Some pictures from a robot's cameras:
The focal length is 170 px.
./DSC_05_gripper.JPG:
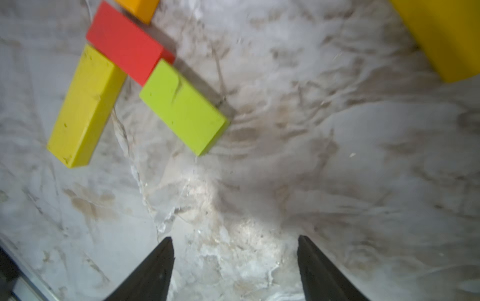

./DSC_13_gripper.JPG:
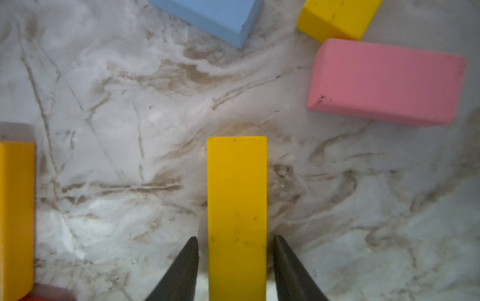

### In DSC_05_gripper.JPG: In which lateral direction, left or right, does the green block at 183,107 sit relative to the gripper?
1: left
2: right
1

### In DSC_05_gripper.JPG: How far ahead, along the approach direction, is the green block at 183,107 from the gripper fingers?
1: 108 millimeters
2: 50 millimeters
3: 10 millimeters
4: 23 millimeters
2

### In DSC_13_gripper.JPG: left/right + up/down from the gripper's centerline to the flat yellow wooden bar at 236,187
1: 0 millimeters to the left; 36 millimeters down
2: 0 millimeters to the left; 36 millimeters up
2

